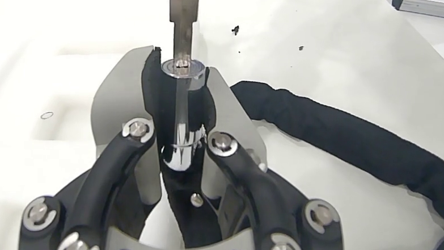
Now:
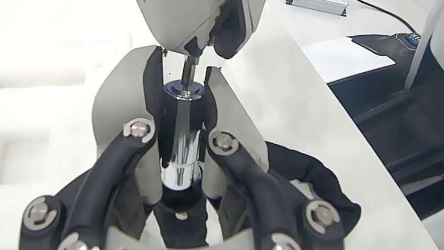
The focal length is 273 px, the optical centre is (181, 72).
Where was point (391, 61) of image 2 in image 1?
out of view
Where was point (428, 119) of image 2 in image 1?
out of view
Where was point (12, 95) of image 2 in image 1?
[77, 62]
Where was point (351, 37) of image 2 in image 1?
out of view
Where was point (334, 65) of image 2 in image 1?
out of view
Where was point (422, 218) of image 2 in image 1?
out of view
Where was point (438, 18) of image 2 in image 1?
out of view
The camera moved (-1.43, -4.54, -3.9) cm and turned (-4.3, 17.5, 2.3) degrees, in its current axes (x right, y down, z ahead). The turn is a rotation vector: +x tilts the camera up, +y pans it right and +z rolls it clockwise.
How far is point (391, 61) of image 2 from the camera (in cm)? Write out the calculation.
Match in image 1: out of view, so can't triangulate
Estimated depth ≈ 67.8 cm
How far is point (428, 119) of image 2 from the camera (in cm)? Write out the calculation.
Match in image 1: out of view, so can't triangulate
Estimated depth ≈ 57.2 cm
